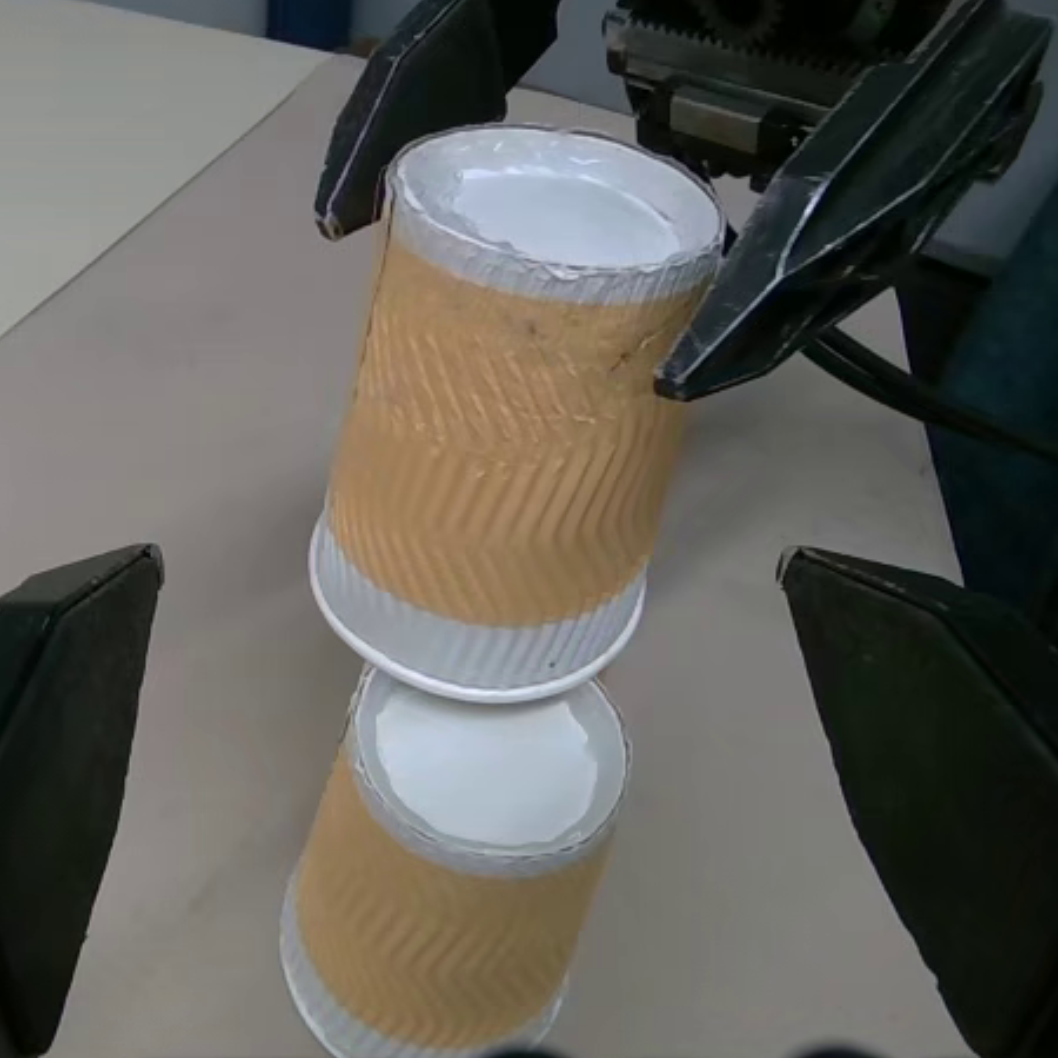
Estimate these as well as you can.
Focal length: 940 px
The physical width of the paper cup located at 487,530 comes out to 5.2 centimeters.
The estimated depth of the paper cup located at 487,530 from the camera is 15.1 centimeters.
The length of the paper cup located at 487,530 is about 9.7 centimeters.
